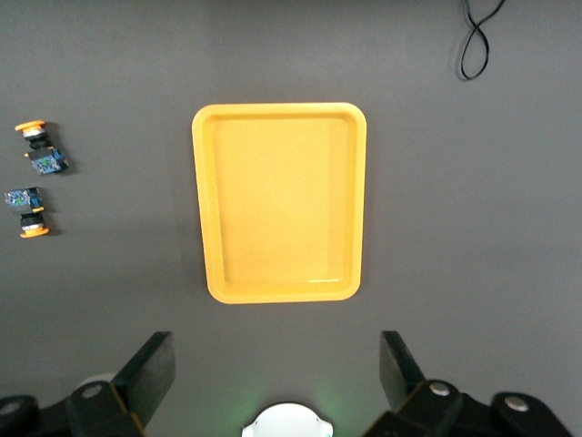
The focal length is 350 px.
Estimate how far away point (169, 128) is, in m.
0.56
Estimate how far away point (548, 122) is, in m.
0.57
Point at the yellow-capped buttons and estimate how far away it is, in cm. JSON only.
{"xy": [27, 210], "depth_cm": 56.3}
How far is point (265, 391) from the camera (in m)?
0.71
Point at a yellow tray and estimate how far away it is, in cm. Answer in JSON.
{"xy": [280, 200], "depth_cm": 59.7}
